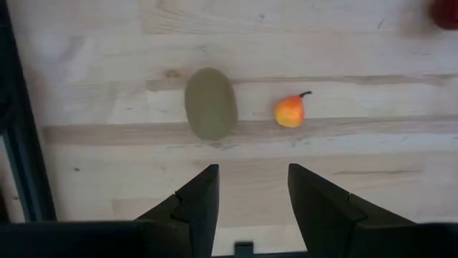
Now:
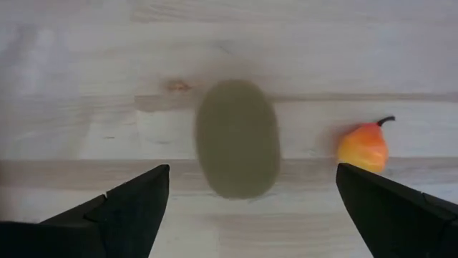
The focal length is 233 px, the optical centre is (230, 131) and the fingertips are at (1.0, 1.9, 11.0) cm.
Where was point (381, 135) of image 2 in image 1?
[302, 102]
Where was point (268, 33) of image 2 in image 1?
[228, 40]
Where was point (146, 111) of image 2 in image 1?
[153, 90]
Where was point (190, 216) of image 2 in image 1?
[183, 161]
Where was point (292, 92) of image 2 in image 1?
[244, 77]
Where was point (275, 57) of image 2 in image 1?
[233, 55]
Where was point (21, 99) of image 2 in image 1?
[70, 85]
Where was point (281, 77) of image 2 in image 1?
[238, 67]
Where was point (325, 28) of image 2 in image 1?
[263, 37]
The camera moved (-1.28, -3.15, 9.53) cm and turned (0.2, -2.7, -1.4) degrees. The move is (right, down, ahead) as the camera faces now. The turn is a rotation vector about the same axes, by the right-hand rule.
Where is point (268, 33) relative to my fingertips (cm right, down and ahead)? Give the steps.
Match in image 1: (228, 40)
Lens distortion: small
Corrected for the turn = (228, 40) rotated by (-0.2, 2.7, 1.4) degrees = (241, 41)
Parallax in x = 241 - 268 = -27 px
Pixels from centre = 241 - 230 = 11 px
Depth = (focal length * move right - pixels from centre * move ahead) / parallax = (233 * (-1.28) - 11 * 9.53) / (-27) = (-298.24 - 104.83) / (-27) = -403.07 / (-27) = 14.9 cm
Right of the camera = (x - centre x) * depth / focal length = (268 - 230) * 14.9 / 233 = 2.4 cm
Down from the camera = (y - centre y) * depth / focal length = (33 - 131) * 14.9 / 233 = -6.3 cm
From the fingertips = (right, down, depth) - fingertips = (2.4, -6.3, 14.9) - (1.0, 1.9, 11.0) = (1.4, -8.2, 3.9) cm
Would closing now pinch that exact spot? no
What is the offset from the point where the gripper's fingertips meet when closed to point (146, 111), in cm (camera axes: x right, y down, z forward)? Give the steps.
Match in image 1: (153, 90)
Lens distortion: small
Corrected for the turn = (153, 90) rotated by (-0.2, 2.7, 1.4) degrees = (166, 90)
Parallax in y = 90 - 111 = -21 px
Pixels from centre = 90 - 131 = -41 px
Depth = (focal length * move down - pixels from centre * move ahead) / parallax = (233 * (-3.15) - (-41) * 9.53) / (-21) = (-733.95 - (-390.73)) / (-21) = -343.22 / (-21) = 16.3 cm
Right of the camera = (x - centre x) * depth / focal length = (146 - 230) * 16.3 / 233 = -5.9 cm
Down from the camera = (y - centre y) * depth / focal length = (111 - 131) * 16.3 / 233 = -1.4 cm
From the fingertips = (right, down, depth) - fingertips = (-5.9, -1.4, 16.3) - (1.0, 1.9, 11.0) = (-6.9, -3.3, 5.3) cm
Would closing now pinch that exact spot? no
